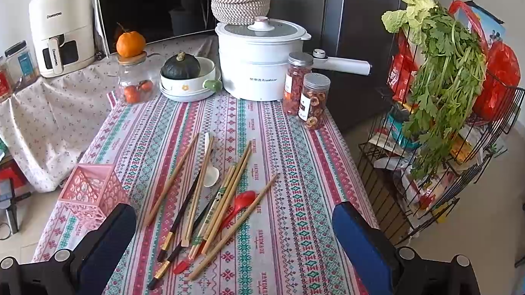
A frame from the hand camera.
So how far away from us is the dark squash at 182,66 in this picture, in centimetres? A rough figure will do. 57 cm.
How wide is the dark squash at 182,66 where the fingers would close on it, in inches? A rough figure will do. 4 in.
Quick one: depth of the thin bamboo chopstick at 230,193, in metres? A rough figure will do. 0.38 m.
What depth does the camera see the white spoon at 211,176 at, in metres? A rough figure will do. 0.40 m.
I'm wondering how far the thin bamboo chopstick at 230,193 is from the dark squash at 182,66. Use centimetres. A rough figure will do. 35 cm.
